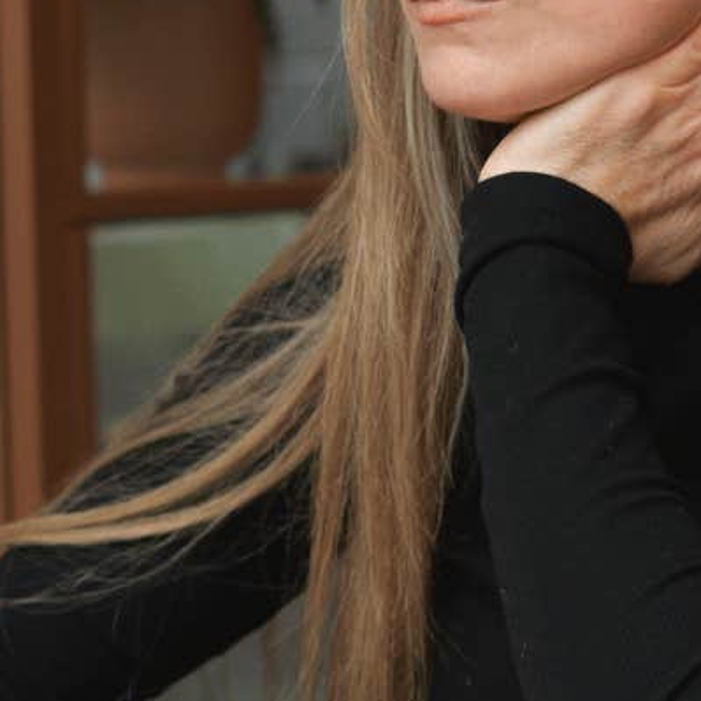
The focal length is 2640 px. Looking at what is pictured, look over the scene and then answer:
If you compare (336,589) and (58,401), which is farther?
(58,401)

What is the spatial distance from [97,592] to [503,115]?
0.35m

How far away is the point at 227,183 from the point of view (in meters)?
2.47

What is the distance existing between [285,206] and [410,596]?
3.93ft

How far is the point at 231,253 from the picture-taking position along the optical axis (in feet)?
8.16

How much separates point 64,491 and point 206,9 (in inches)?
41.2

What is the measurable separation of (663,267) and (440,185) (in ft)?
0.52

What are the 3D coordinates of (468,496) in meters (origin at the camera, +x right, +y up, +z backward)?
(0.06, -0.08, -1.40)

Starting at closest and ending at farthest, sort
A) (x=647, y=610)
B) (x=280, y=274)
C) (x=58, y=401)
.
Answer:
(x=647, y=610) < (x=280, y=274) < (x=58, y=401)

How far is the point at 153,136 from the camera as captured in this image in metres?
2.39

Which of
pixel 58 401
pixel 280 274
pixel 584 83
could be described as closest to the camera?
pixel 584 83

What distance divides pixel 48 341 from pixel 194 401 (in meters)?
0.85

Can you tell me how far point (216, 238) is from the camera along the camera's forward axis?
8.11 feet

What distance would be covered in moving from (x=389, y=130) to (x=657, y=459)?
368 millimetres

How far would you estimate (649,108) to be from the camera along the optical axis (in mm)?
1278

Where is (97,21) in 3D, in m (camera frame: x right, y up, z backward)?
(-0.23, 0.29, -2.34)

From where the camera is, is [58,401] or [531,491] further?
[58,401]

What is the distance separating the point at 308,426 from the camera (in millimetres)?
1431

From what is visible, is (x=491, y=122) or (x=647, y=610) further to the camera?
(x=491, y=122)

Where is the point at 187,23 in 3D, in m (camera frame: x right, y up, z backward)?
(-0.15, 0.30, -2.45)

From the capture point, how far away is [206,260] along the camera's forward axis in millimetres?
2464

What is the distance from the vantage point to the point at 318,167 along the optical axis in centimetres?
255

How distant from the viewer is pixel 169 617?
144 cm
